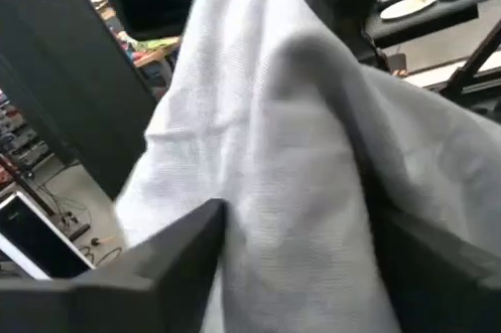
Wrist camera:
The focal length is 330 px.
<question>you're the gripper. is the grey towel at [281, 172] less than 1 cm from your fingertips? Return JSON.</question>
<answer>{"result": false}</answer>
